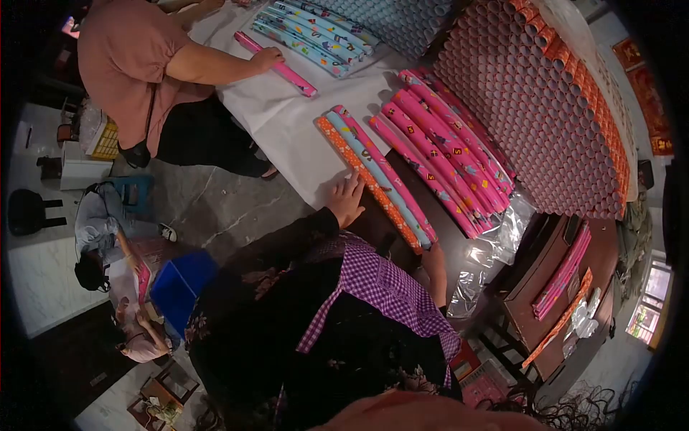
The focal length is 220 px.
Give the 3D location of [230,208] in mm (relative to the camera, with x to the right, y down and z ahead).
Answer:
(-797, -55, 1410)

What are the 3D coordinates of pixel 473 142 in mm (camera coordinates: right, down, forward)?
(364, -206, 517)

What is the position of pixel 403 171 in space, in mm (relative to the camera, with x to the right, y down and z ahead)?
(168, -128, 606)

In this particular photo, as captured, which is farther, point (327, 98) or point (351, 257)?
point (327, 98)

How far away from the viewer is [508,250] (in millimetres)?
604

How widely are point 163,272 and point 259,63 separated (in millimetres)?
1346

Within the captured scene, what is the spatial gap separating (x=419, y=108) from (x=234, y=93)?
57.8cm

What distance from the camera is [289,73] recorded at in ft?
1.827

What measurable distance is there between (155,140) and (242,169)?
576mm

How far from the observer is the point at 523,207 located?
1.878ft

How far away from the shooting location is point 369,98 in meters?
0.581

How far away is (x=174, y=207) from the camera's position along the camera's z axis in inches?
55.21

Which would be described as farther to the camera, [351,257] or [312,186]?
[312,186]

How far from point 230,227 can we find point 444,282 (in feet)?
4.629

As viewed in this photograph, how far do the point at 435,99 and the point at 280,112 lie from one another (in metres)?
0.447

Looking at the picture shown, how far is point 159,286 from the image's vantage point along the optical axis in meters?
1.018

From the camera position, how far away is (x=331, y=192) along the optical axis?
558 millimetres

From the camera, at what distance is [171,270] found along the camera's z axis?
40.00 inches

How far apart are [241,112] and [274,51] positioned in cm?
23.4

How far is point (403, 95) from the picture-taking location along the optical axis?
538 millimetres
